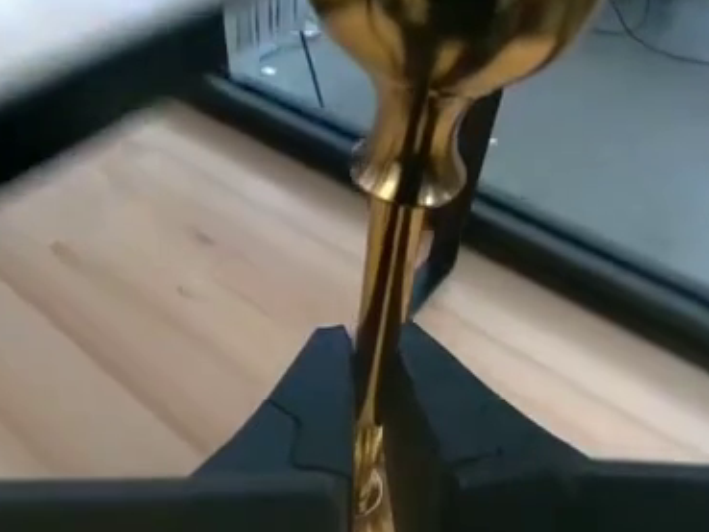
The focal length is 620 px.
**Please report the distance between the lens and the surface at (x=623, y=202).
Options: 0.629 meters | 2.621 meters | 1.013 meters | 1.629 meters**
1.629 meters

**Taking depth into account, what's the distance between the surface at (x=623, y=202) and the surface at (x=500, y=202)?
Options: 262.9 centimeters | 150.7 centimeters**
150.7 centimeters

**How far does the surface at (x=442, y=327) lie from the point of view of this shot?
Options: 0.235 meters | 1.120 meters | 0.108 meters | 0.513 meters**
0.235 meters

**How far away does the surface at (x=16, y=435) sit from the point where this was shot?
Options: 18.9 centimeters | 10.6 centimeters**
18.9 centimeters

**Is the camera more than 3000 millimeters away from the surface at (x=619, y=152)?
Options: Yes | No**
No

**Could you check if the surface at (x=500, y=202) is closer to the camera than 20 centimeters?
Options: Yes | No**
No

